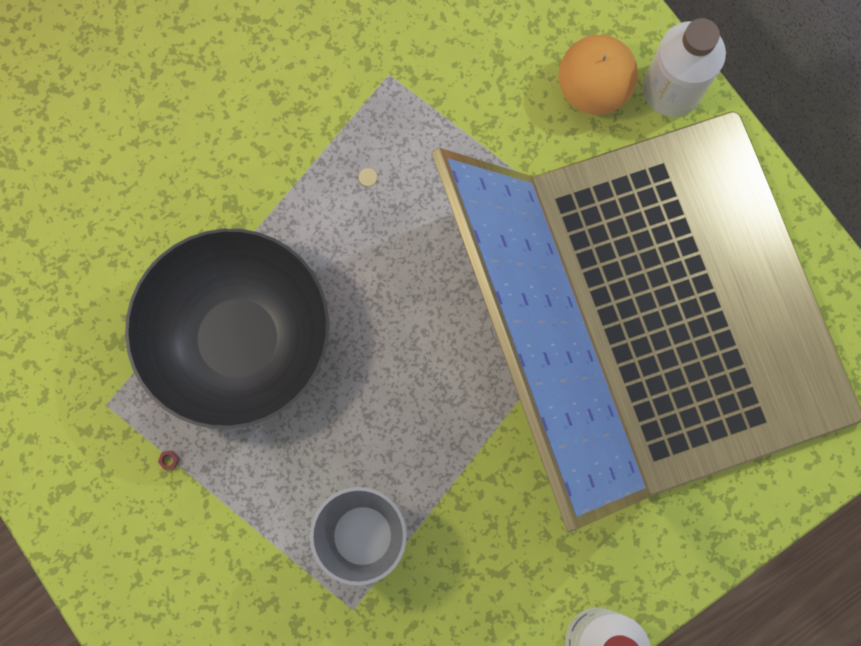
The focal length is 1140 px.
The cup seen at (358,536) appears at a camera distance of 103.5 cm.
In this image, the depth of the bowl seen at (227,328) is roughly 107.0 cm.
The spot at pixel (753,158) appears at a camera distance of 109.5 cm.
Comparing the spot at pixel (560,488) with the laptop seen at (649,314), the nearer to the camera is the spot at pixel (560,488).
